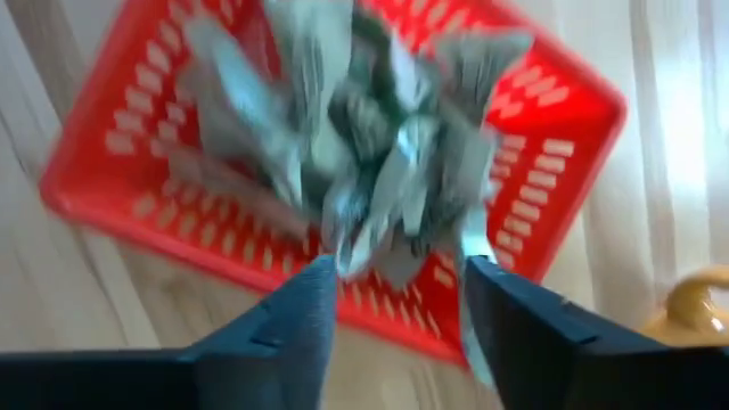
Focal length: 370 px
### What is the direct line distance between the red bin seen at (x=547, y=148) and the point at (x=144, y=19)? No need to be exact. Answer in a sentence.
Measured in 3D, the distance from the red bin seen at (x=547, y=148) to the point at (x=144, y=19) is 14 cm.

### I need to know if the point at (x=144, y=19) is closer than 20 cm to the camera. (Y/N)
Y

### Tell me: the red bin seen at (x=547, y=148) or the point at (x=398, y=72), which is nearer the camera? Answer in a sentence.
Weighing the red bin seen at (x=547, y=148) against the point at (x=398, y=72) for camera distance, the nearer is the point at (x=398, y=72).

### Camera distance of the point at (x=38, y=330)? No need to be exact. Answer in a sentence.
Relative to the camera, the point at (x=38, y=330) sits at a depth of 15 cm.

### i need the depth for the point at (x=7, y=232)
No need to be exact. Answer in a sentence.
The camera is separated from the point at (x=7, y=232) by 14 cm.

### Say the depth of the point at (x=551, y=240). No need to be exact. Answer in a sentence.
The point at (x=551, y=240) lies at roughly 13 cm from the camera.

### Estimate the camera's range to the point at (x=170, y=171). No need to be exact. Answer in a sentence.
The point at (x=170, y=171) is at a depth of 13 cm.

